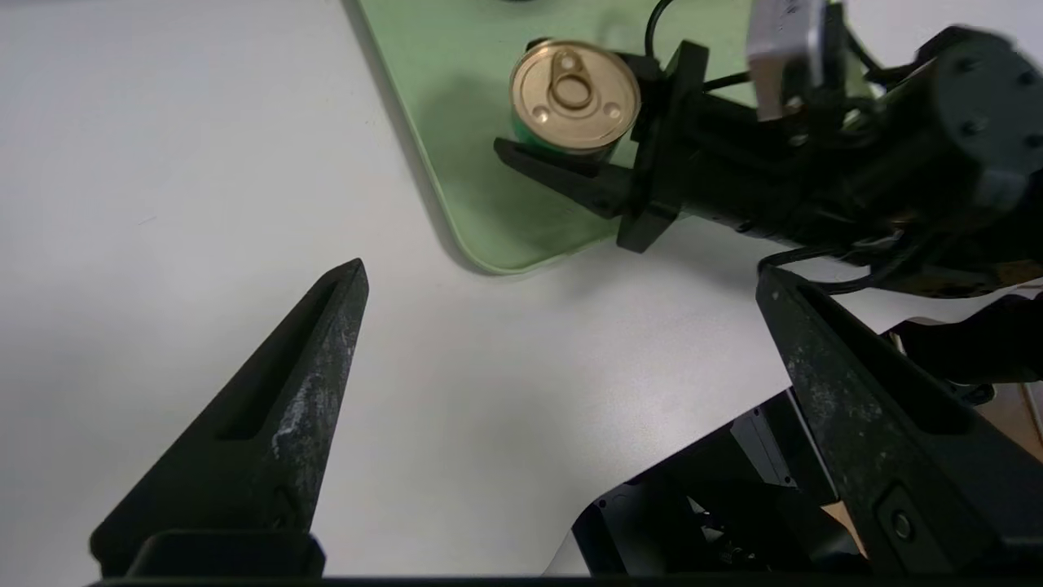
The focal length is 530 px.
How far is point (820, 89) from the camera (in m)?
0.194
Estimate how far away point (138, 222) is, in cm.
27.0
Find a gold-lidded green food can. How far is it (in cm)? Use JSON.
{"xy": [574, 97], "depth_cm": 26.9}
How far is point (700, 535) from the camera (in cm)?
42.0
